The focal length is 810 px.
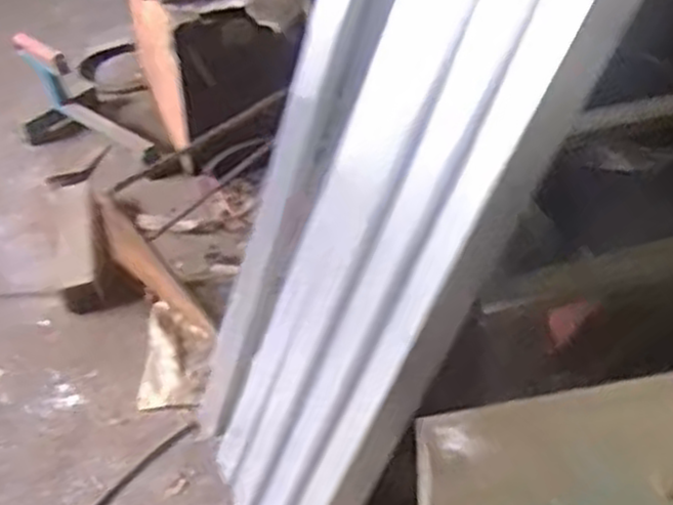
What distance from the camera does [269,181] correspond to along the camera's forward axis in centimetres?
133.3

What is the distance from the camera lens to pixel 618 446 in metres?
0.707

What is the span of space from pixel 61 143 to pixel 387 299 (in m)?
1.394

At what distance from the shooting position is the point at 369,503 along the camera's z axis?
125.0cm

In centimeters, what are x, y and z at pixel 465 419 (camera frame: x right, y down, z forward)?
(11.8, 15.1, 73.5)

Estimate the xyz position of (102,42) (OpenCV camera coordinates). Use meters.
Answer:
(-0.707, -0.642, 2.506)

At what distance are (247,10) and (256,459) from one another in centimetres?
87.6

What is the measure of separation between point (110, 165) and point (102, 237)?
29.7 centimetres

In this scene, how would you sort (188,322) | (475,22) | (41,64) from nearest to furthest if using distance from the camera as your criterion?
1. (475,22)
2. (188,322)
3. (41,64)

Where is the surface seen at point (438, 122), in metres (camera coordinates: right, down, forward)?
(0.122, -0.155, 0.947)

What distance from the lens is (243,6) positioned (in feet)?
5.458

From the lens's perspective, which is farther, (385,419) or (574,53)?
(385,419)

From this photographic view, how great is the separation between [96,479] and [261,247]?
0.548 m

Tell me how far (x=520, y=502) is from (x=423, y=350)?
38.7 cm

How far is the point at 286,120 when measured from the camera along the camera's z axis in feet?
4.031

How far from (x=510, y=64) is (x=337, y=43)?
38.3 cm

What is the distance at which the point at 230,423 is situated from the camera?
148.7cm

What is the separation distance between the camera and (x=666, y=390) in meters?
0.737

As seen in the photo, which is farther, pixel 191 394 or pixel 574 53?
pixel 191 394

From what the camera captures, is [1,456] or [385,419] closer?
[385,419]

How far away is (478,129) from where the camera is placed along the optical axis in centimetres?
89.4

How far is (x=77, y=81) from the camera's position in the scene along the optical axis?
2.214 meters

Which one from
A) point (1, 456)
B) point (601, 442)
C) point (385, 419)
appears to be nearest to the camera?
point (601, 442)
